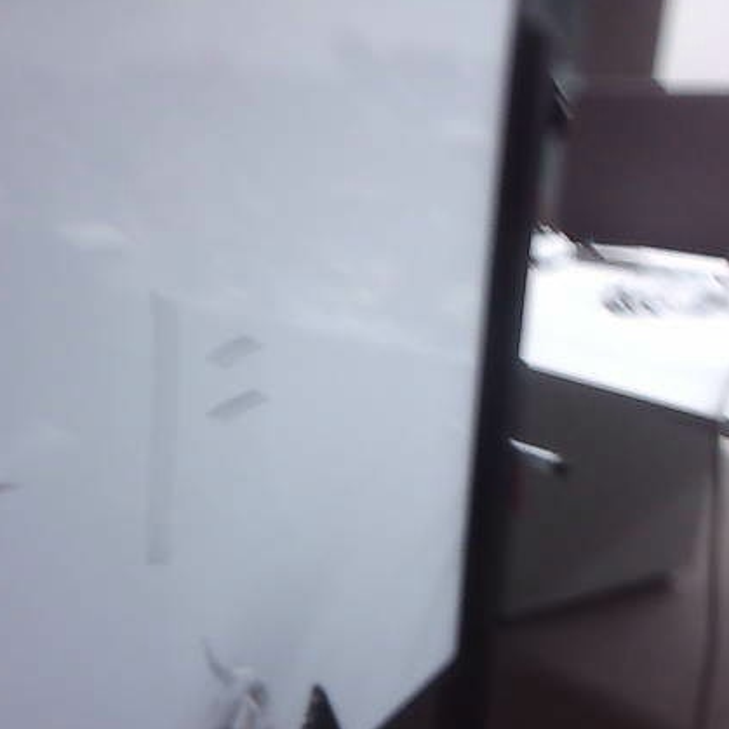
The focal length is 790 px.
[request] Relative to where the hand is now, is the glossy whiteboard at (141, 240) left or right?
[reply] Left
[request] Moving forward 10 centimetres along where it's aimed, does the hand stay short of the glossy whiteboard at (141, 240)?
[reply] Yes
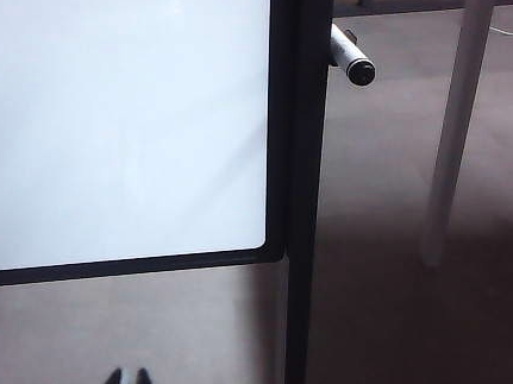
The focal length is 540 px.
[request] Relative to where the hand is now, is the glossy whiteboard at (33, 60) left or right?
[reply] Left
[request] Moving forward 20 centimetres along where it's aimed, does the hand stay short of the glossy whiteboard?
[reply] Yes
